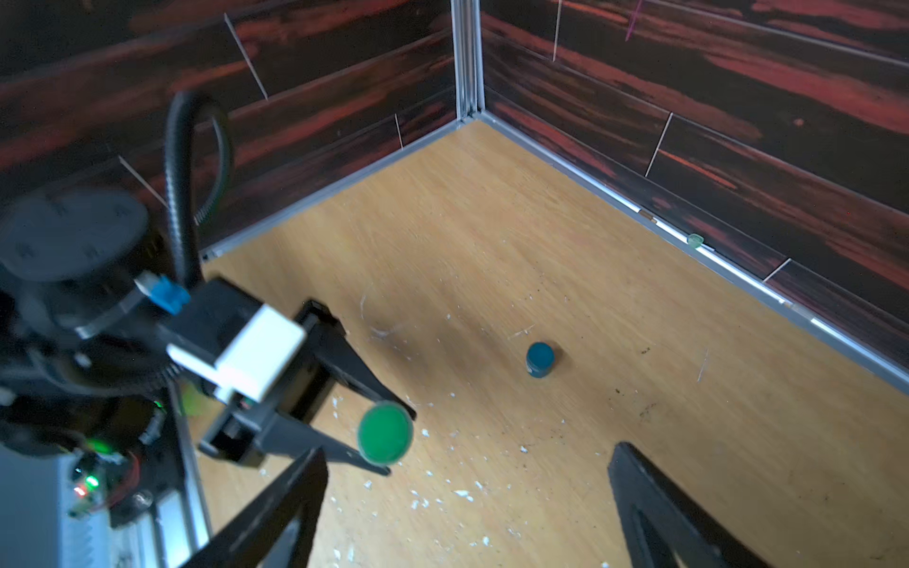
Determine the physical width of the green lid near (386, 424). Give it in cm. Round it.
3 cm.
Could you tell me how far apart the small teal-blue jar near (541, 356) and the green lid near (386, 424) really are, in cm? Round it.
25 cm.
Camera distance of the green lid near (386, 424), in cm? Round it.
18 cm.
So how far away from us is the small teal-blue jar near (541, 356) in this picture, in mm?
388 mm.
